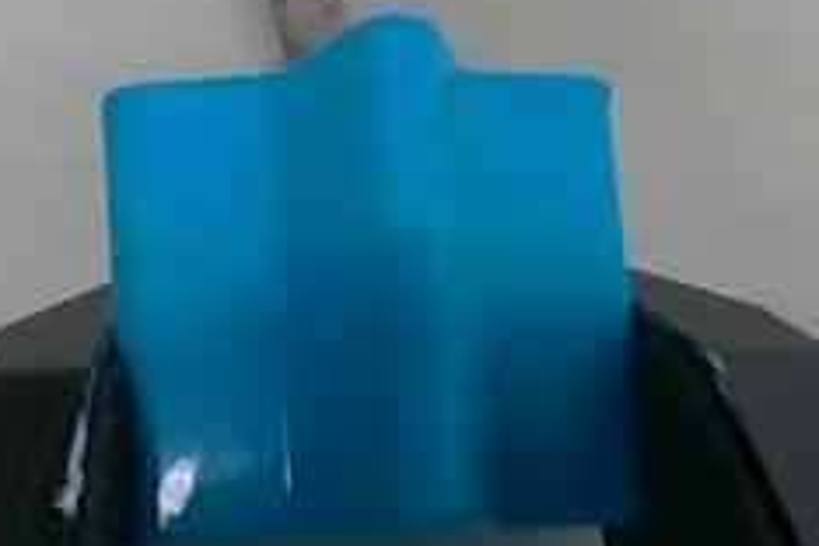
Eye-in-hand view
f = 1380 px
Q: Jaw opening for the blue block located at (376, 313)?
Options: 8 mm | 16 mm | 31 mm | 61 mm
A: 31 mm
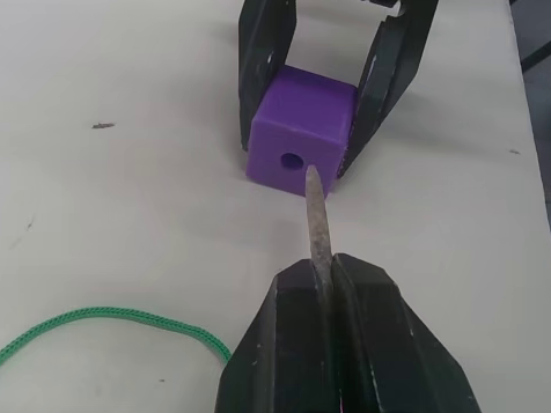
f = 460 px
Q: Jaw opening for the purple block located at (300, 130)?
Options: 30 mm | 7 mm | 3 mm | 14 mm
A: 30 mm
